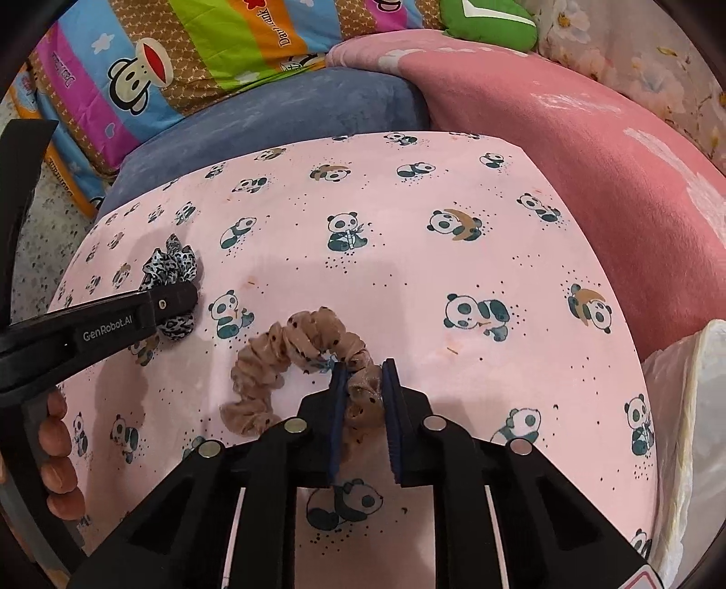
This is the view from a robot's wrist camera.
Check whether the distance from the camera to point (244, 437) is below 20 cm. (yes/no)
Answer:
yes
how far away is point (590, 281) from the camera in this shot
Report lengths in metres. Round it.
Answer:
Roughly 0.14 m.
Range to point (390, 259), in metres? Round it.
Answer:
It's roughly 0.16 m from the lens.
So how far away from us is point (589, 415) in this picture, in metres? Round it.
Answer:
0.10 m.
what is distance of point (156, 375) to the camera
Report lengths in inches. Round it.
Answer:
Approximately 5 in.
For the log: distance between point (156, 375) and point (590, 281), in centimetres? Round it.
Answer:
Straight line: 28 cm.
